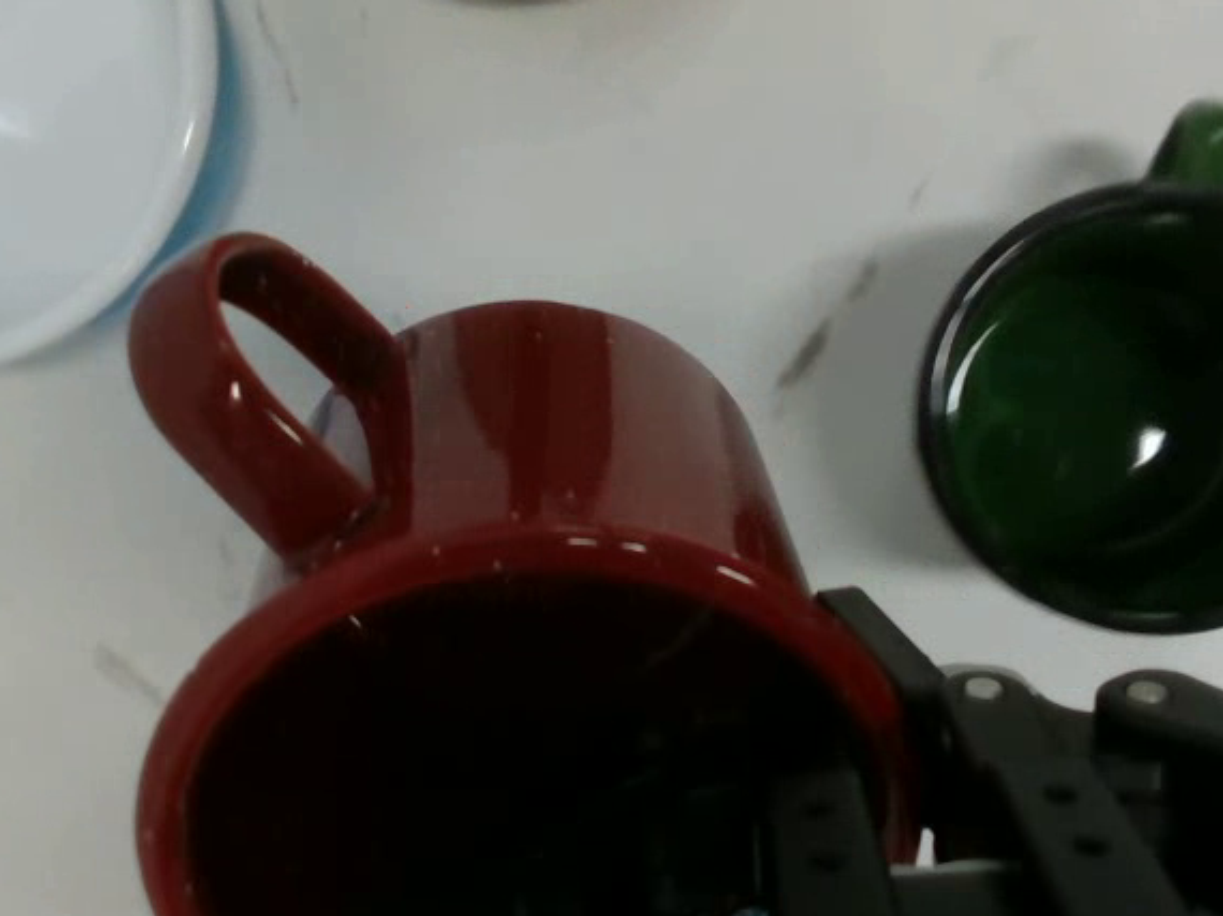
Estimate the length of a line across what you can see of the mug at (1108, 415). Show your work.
Physical size ≈ 9.2 cm
Opposite edges: (1108, 189), (1108, 625)
Size in the image = 625 - 189 = 436 px
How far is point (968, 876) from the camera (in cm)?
11.9
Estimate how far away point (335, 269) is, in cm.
37.1
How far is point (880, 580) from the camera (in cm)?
34.9
